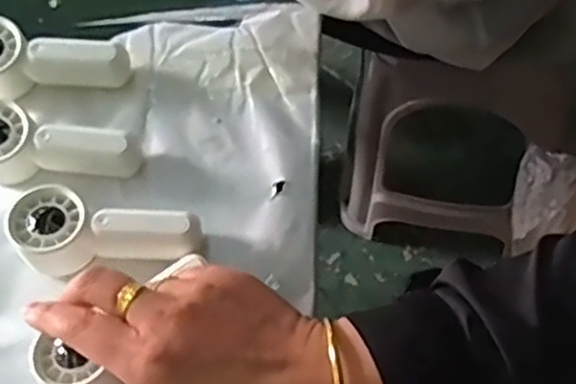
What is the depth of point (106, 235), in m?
0.408
